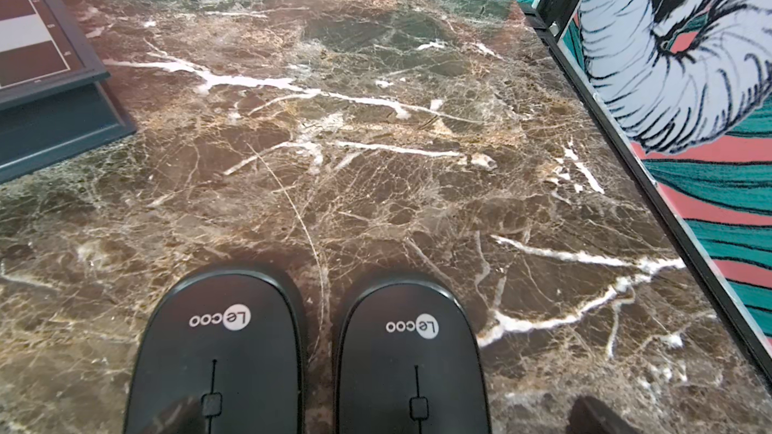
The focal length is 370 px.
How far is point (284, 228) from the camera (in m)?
0.191
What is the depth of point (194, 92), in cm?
23.8
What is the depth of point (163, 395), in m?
0.116
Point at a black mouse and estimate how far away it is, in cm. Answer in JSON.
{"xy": [412, 414], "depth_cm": 12.2}
